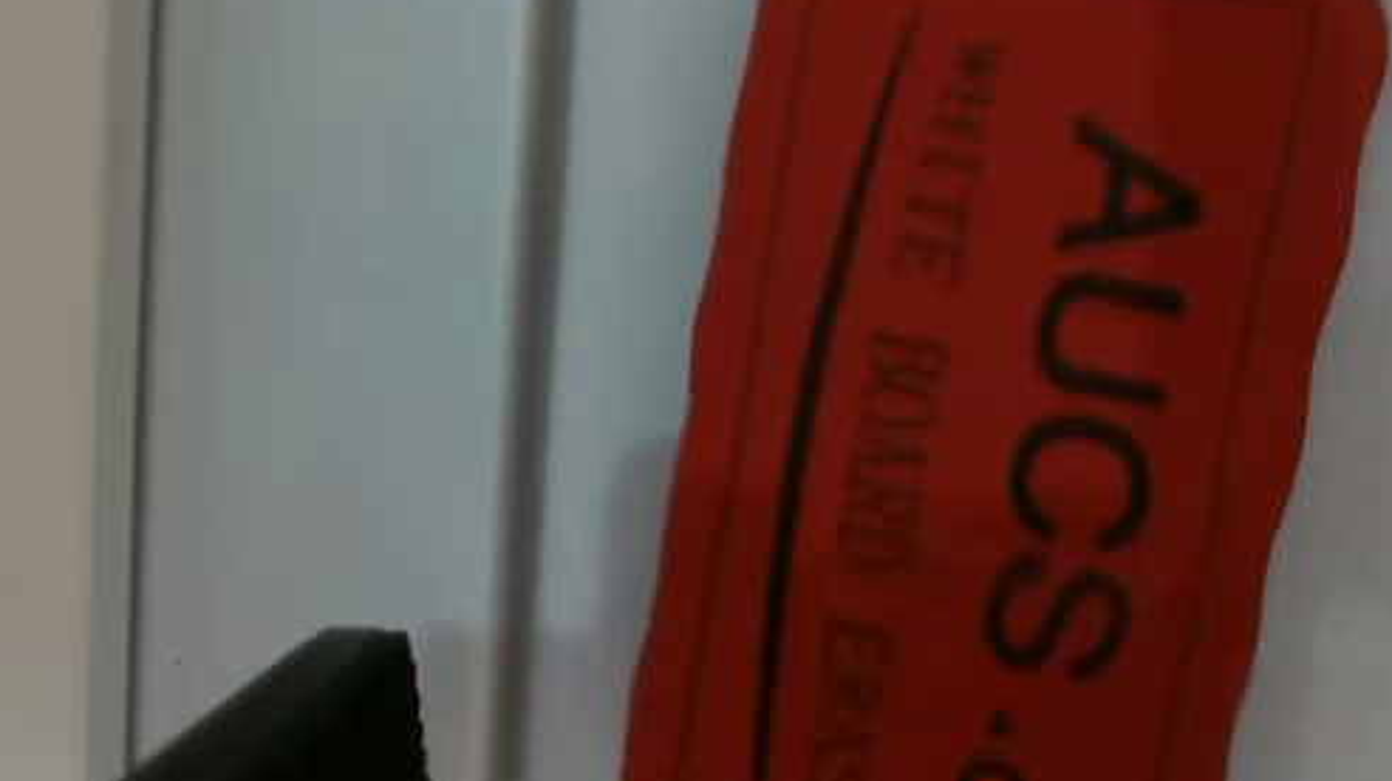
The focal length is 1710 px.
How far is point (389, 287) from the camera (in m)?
0.17
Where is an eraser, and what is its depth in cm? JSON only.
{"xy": [1005, 431], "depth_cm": 14.5}
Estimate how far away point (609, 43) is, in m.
0.16
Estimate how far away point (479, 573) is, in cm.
16.7
